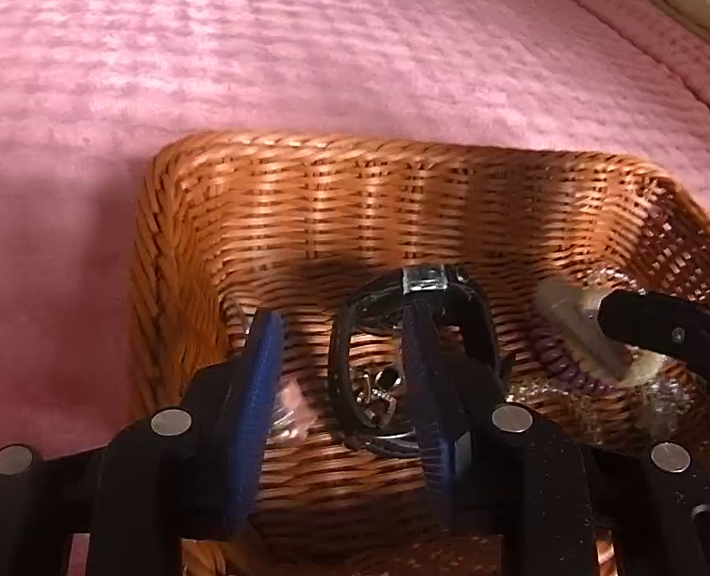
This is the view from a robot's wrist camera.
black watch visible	True.
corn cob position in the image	No corn cob visible.
